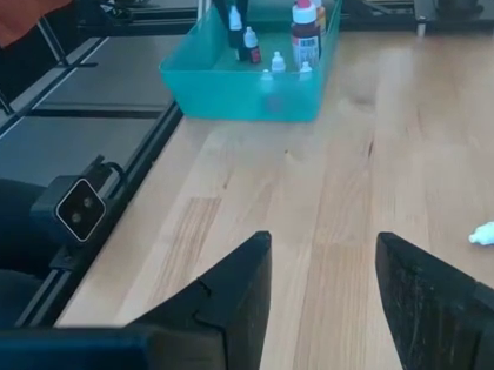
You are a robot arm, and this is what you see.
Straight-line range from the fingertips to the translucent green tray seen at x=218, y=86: 35.5 cm.
